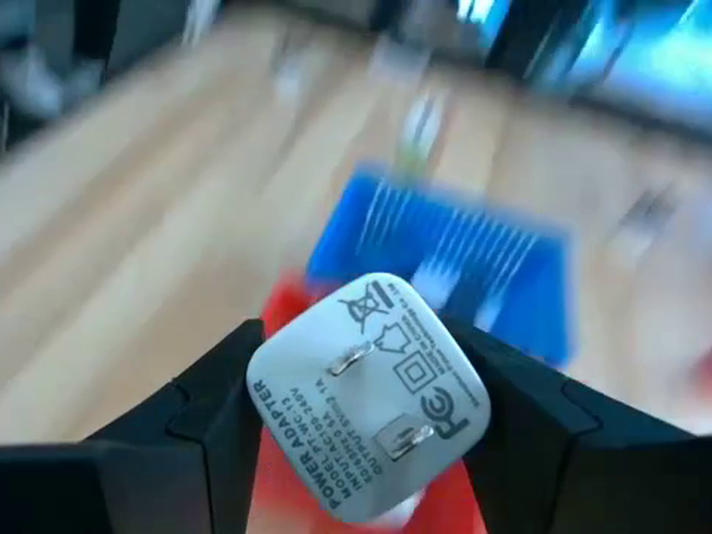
- 3D distance between the spot at pixel (445, 386) and the white adapter seen at (368, 395): 0.012 m
- the spot at pixel (202, 86) vs the white adapter seen at (368, 395) nearer: The white adapter seen at (368, 395)
- the spot at pixel (202, 86)–the spot at pixel (42, 295) distance: 0.285 m
- distance the spot at pixel (600, 49) to the spot at pixel (327, 376): 0.657 m
- the spot at pixel (583, 48) camera depth: 0.593 m
- the spot at pixel (327, 376) depth: 0.079 m
- the spot at pixel (377, 306) depth from viewpoint: 0.081 m
